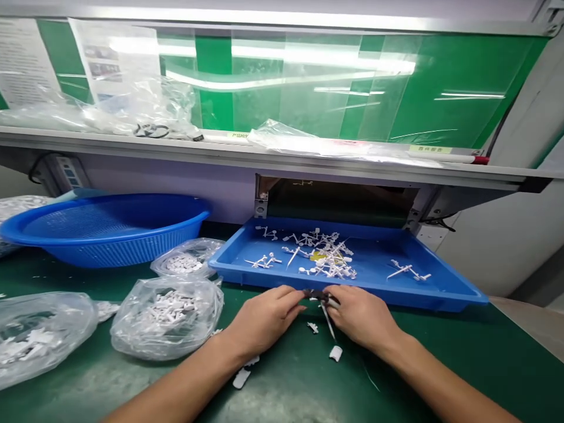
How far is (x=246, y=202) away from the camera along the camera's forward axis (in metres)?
0.693

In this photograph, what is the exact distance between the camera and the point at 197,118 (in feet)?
1.794

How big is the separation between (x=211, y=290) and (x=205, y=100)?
68.0 cm

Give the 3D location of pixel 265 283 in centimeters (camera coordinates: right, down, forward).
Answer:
(-3.7, 21.6, 42.7)

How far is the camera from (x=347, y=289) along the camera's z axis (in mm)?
324

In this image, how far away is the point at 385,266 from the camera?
52.3cm

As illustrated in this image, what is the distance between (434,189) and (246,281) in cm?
67.8

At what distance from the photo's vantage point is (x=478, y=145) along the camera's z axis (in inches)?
18.95

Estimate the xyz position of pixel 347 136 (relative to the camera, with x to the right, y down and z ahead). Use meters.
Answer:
(0.184, -0.279, 0.511)

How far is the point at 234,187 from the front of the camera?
67.3 cm

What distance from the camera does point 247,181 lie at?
0.663 metres

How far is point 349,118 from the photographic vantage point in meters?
0.491

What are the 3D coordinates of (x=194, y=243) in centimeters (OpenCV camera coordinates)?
(-24.0, 11.5, 52.3)

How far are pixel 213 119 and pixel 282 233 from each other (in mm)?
550

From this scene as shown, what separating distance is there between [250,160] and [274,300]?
37.4 centimetres

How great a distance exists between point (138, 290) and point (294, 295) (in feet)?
0.933

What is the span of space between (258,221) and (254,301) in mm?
461

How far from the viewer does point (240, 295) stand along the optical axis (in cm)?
40.9
